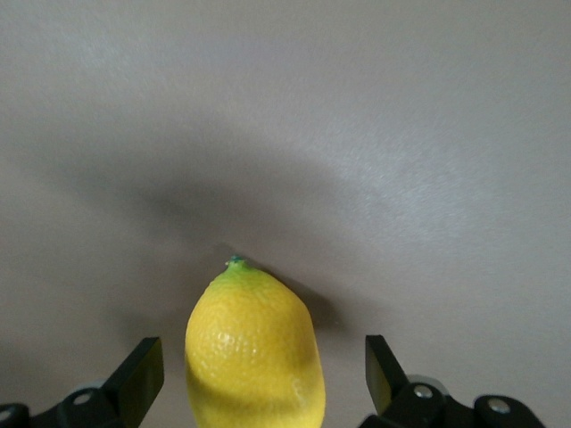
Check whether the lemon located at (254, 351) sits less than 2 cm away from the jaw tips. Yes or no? no
